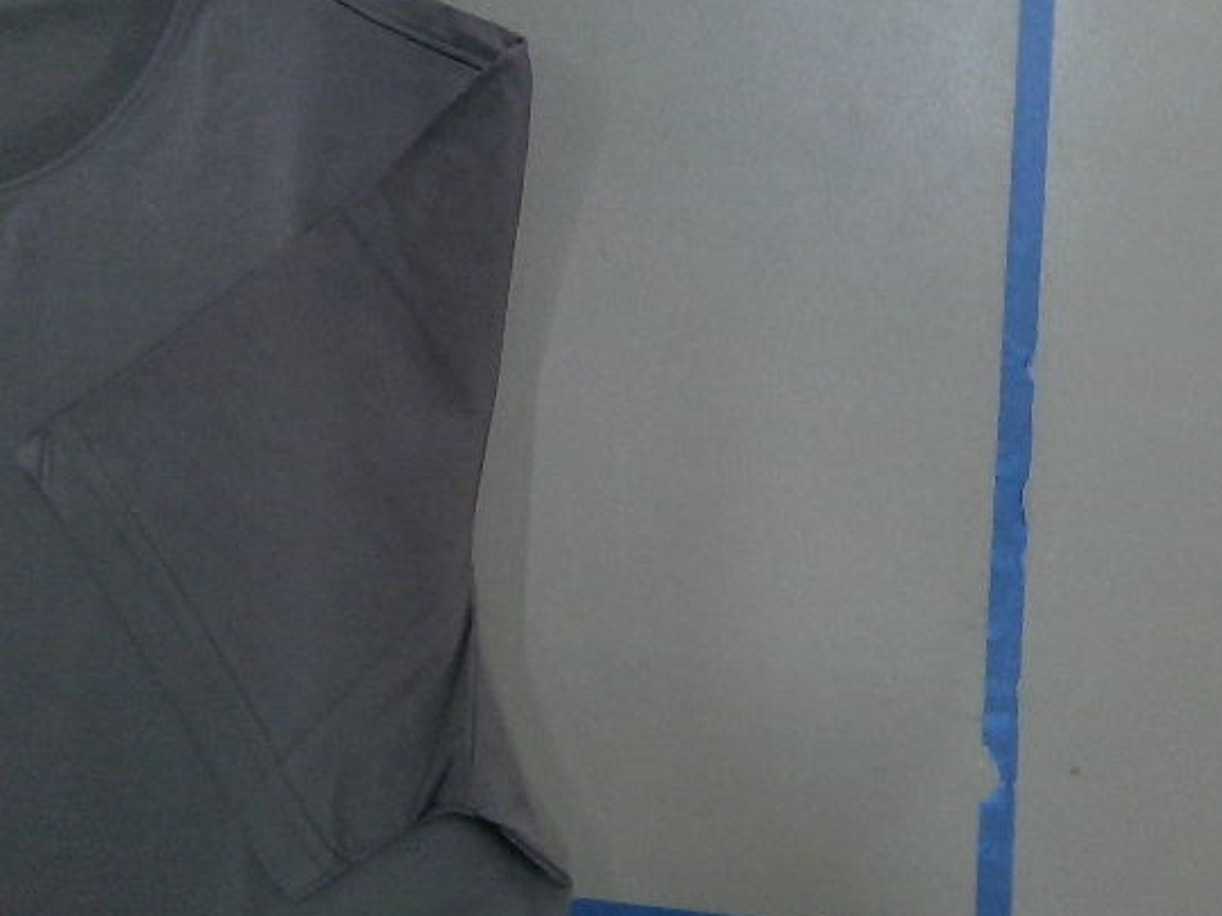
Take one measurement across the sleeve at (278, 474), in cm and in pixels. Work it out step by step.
Real size ≈ 15.3 cm
Opposite edges: (34, 485), (480, 465)
Size in pixels = √((480 − 34)² + (485 − 465)²) = 446 px
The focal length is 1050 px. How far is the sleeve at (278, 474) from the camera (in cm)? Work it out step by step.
Depth = focal length × real size ÷ size in pixels = 1050 × 15.3 ÷ 446 = 36.0 cm
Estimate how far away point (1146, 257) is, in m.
0.313
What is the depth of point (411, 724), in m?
0.328
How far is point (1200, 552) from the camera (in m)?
0.304
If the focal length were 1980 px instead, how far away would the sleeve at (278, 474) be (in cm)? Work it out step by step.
Depth = focal length × real size ÷ size in pixels = 1980 × 15.3 ÷ 446 = 67.9 cm
